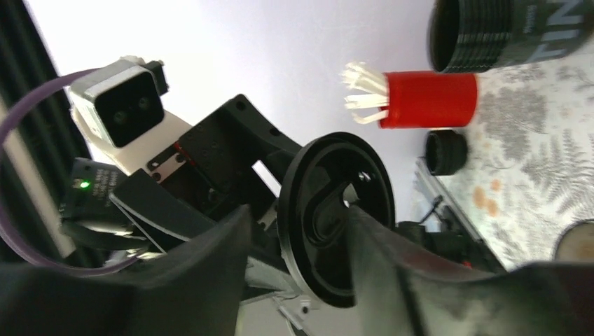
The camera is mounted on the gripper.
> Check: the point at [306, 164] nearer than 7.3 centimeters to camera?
No
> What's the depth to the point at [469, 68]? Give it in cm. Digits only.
31.7
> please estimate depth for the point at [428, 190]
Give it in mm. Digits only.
752
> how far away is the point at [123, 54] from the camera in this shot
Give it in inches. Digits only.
27.8
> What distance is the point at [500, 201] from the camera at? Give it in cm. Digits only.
45.9
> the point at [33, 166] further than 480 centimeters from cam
No
